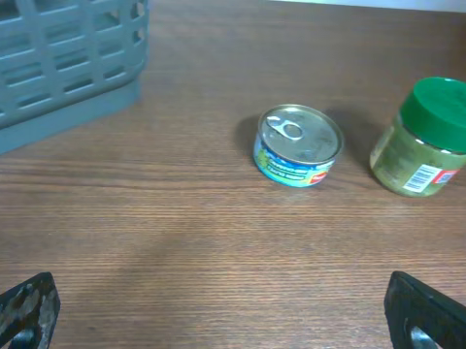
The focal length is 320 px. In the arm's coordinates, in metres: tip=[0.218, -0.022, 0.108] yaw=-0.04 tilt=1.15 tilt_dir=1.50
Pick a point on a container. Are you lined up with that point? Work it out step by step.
Container: at (448, 120)
Spot straight below the gripper: below the image
Offset right in the image ≈ 0.164 m
Offset up in the image ≈ 0.143 m
Image right, in the arm's axes = (cos(yaw), sin(yaw)) = (cos(-0.04), sin(-0.04)) = (0.999, -0.040)
Image up, in the arm's axes = (-sin(yaw), cos(yaw)) = (0.040, 0.999)
Move = offset right × image right + offset up × image up = 0.164 × (0.999, -0.040) + 0.143 × (0.040, 0.999) = (0.170, 0.136) m
Goal = tip + move = (0.218, -0.022) + (0.170, 0.136) = (0.388, 0.114) m
Length of the move = √(0.170² + 0.136²) = 0.218 m
Lined up (within 0.02 m)? 0.218 ≥ 0.02, so no
